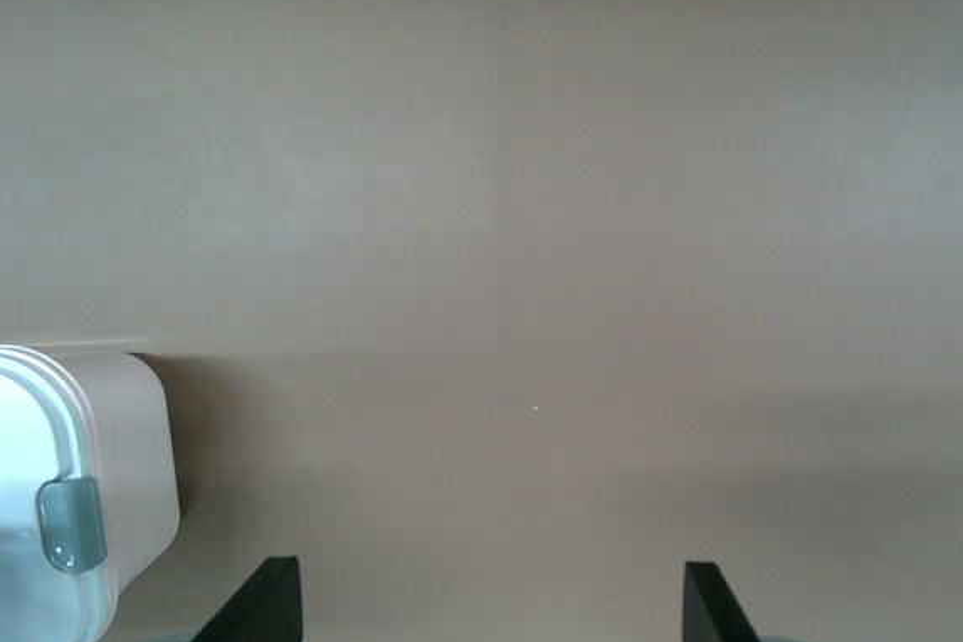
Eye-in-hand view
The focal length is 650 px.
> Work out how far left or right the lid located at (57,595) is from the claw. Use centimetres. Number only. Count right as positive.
-32.4
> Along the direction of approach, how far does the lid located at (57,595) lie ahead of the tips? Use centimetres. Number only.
27.2
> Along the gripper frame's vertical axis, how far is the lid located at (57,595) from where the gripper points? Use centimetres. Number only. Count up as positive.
-14.9
